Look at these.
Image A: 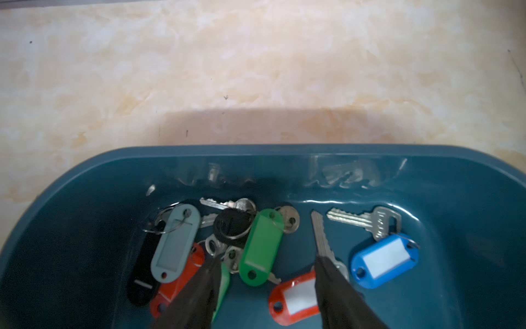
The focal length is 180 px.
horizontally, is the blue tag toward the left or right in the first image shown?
right
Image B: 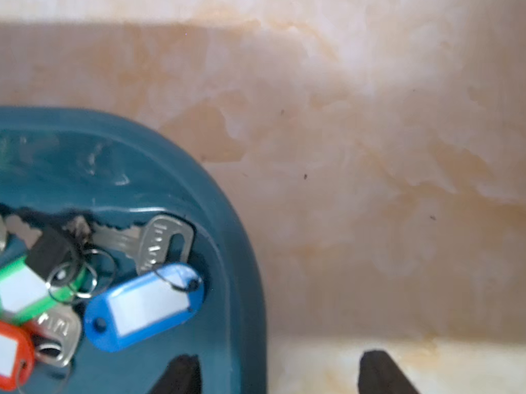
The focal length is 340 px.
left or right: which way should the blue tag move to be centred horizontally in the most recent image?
right
